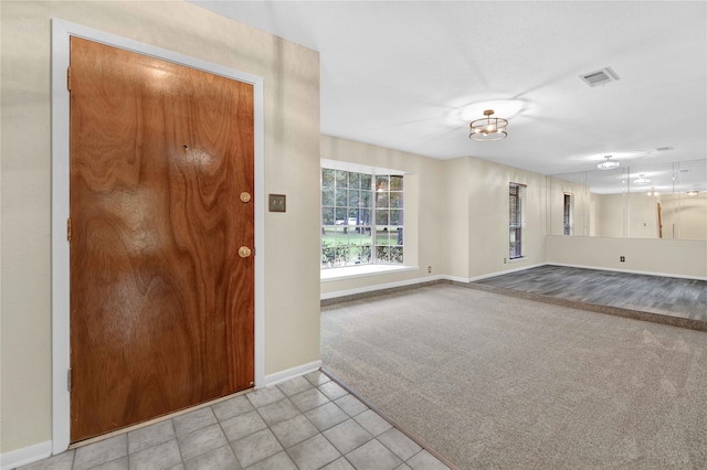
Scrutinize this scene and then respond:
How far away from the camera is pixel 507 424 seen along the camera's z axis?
1.80 meters

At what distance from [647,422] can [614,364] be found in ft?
2.97

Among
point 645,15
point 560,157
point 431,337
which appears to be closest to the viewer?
point 645,15

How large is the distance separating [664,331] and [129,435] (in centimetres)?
521

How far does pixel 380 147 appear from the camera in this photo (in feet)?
17.1

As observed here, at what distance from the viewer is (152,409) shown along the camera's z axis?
1.73 m

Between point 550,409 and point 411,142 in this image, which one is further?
point 411,142

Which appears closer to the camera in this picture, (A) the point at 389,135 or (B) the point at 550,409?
(B) the point at 550,409

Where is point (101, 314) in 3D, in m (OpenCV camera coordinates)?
(-1.38, 0.44, 1.60)

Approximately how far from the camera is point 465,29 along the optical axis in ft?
6.95

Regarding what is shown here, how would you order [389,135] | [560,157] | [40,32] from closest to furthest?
[40,32]
[389,135]
[560,157]

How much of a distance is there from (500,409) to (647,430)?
0.80 metres

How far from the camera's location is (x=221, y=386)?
1.96 meters

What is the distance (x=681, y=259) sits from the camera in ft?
19.8

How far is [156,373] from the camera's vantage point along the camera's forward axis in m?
1.73

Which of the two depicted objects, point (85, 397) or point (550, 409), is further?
point (550, 409)

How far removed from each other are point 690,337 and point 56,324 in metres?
5.60

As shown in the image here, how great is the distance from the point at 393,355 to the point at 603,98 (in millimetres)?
3525

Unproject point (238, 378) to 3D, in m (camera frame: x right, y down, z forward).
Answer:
(-0.79, 0.99, 2.02)

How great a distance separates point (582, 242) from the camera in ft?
24.2

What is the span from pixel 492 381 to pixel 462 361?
1.18 feet

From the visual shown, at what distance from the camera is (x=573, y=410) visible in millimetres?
1931

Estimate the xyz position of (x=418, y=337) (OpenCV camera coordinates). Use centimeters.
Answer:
(71, 112, 322)
